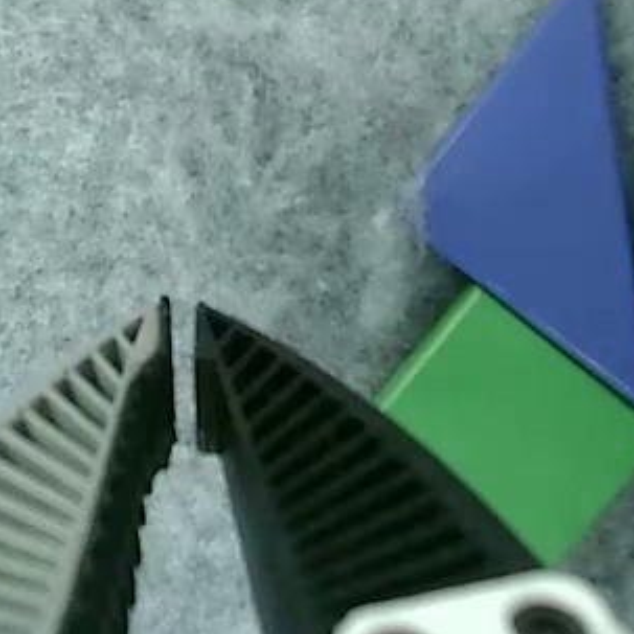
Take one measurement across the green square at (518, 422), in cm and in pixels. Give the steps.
Actual span ≈ 3.5 cm
Opposite edges: (423, 341), (610, 502)
Apparent span = √((610 − 423)² + (502 − 341)²) = 247 px
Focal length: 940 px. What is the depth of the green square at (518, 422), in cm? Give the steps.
Distance = focal length × actual span / apparent span = 940 × 3.5 / 247 = 13.3 cm
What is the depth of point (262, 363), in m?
0.118
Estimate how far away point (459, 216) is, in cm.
13.9
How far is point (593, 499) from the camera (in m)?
0.138
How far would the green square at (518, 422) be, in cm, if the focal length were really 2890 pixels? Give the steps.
Distance = focal length × actual span / apparent span = 2890 × 3.5 / 247 = 41.0 cm
